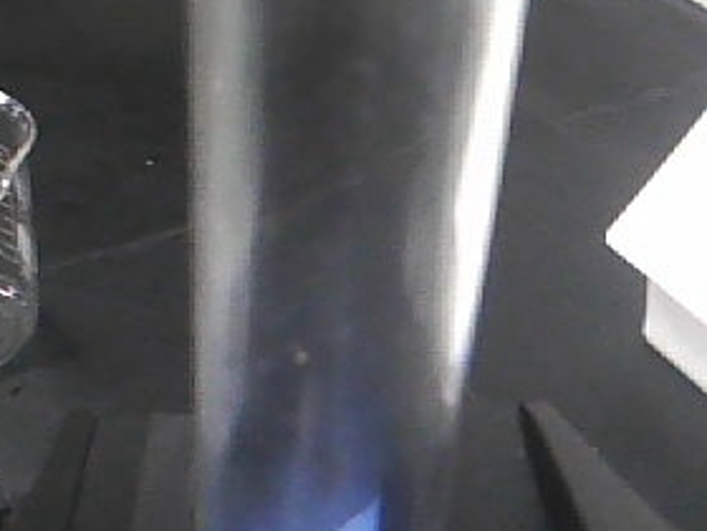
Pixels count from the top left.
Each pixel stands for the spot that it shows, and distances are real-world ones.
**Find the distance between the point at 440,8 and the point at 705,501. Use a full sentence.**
The distance of the point at 440,8 from the point at 705,501 is about 44.4 centimeters.

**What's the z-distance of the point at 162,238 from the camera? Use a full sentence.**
From the lens, the point at 162,238 is about 57.8 centimeters away.

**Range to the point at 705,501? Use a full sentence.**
The camera sees the point at 705,501 at a depth of 48.8 centimeters.

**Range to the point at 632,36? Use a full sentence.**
The point at 632,36 appears at a camera distance of 78.4 centimeters.

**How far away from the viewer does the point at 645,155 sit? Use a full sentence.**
The camera's distance to the point at 645,155 comes out to 67.7 centimeters.

